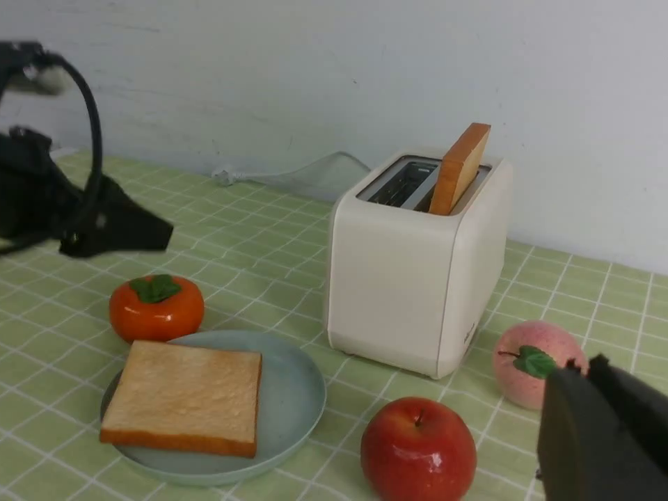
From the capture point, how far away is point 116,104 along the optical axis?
114.6 centimetres

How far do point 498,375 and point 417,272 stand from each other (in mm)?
120

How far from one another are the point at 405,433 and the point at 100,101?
3.144 feet

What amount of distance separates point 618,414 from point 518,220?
2.609ft

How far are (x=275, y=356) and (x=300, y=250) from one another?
25.8 centimetres

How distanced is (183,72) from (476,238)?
27.26 inches

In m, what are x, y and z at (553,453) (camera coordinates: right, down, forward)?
(0.034, 0.031, 0.096)

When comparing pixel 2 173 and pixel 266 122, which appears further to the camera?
pixel 266 122

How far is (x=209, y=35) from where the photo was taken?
3.221 ft

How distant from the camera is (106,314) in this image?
2.237 ft

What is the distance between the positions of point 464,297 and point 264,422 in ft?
0.653

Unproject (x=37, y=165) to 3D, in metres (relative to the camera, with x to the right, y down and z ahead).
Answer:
(-0.178, -0.051, 0.384)

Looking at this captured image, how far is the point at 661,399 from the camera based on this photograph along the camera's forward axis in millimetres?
95

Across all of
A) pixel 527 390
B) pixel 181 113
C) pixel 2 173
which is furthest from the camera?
pixel 181 113

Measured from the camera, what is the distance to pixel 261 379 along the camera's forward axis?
0.580 meters

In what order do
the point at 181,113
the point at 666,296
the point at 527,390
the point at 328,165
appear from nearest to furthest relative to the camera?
the point at 527,390 < the point at 666,296 < the point at 328,165 < the point at 181,113

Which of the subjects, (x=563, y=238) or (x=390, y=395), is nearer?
(x=390, y=395)

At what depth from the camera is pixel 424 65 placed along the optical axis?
83.4 centimetres

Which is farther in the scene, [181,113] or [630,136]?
[181,113]

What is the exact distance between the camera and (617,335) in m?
0.665

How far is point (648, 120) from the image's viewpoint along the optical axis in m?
0.731

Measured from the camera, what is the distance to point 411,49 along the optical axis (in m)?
0.833

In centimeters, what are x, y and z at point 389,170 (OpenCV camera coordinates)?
(5.5, -8.0, 63.2)
